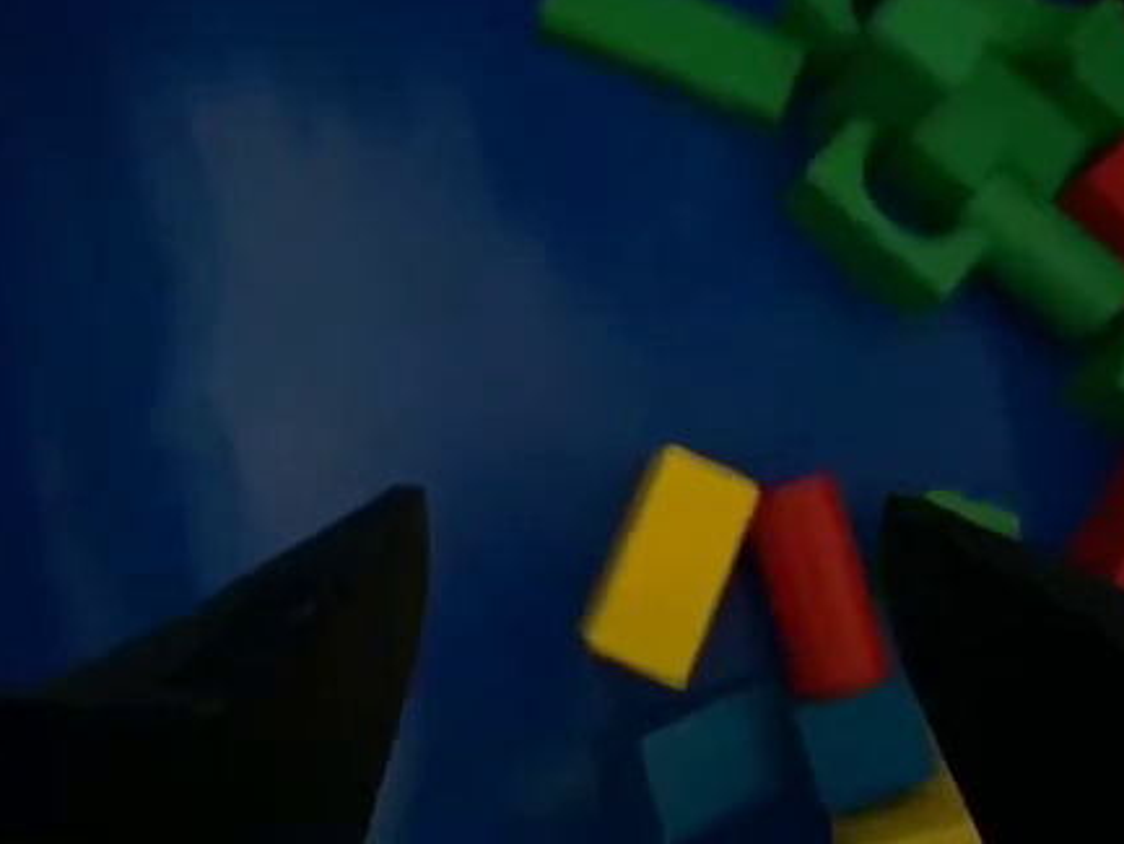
[INFO] physical length of the yellow block @ <673, 567>: 6.1 centimetres
[INFO] the yellow block @ <673, 567> span across: 3.2 centimetres
[INFO] camera depth of the red block @ <818, 590>: 23.4 centimetres
